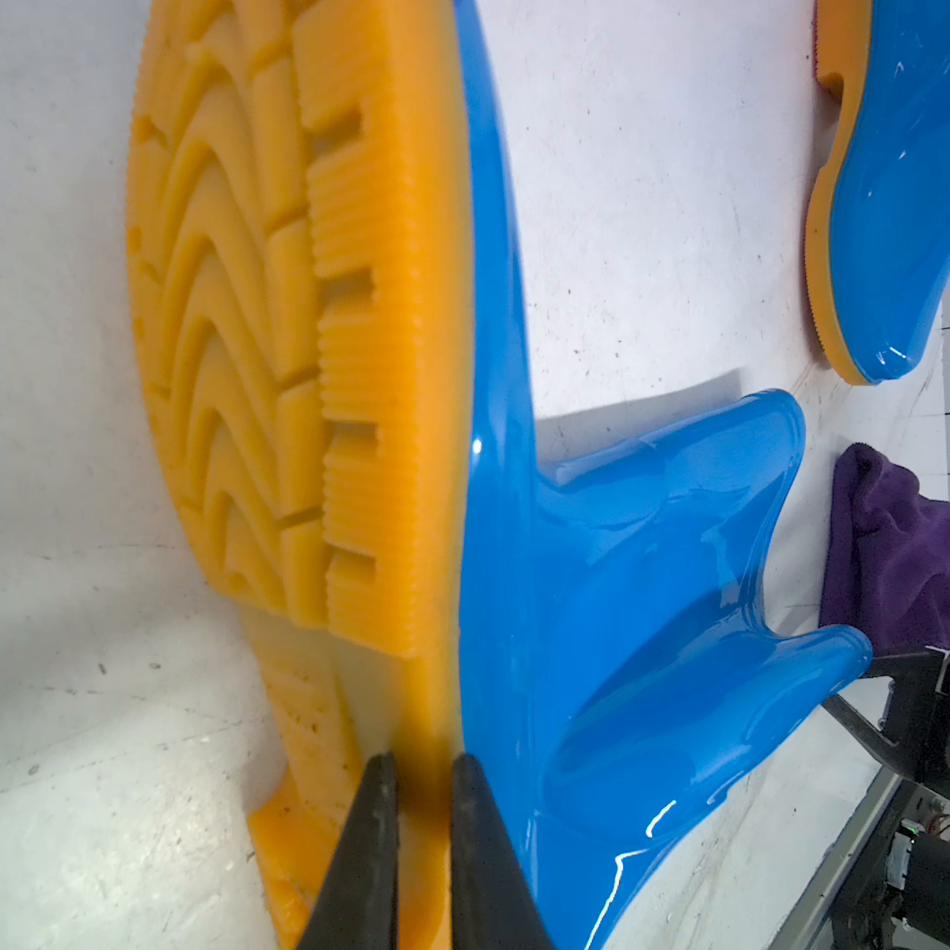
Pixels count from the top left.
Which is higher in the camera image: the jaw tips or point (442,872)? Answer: The jaw tips
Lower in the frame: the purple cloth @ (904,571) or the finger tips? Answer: The finger tips
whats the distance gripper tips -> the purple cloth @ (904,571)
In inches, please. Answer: Approximately 14.9 inches
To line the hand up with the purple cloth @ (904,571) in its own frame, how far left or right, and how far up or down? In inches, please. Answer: 11.9 inches right / 4.2 inches down
